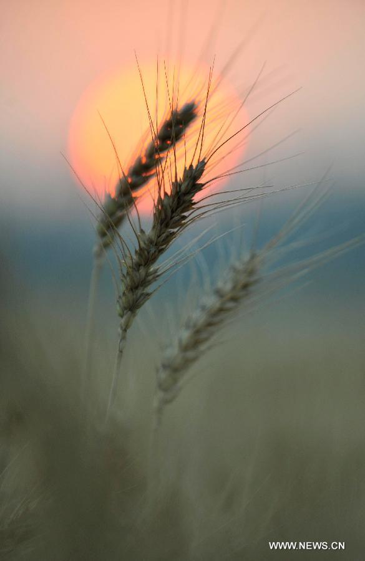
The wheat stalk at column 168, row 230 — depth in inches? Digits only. 12.8
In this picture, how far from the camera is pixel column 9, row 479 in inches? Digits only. 12.8
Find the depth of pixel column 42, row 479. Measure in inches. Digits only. 12.2
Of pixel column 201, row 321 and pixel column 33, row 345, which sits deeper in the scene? pixel column 201, row 321
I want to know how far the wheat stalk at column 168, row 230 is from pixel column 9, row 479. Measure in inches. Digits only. 5.4
